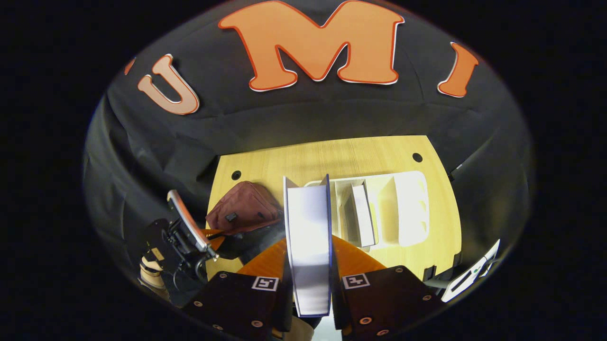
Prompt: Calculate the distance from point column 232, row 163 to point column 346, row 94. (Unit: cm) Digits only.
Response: 63.6

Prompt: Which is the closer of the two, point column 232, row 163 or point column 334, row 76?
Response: point column 334, row 76

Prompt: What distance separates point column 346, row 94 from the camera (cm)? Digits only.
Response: 34.2

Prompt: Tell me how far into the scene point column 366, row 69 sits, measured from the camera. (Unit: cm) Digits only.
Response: 24.1

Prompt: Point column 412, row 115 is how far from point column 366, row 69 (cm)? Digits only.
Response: 31.4

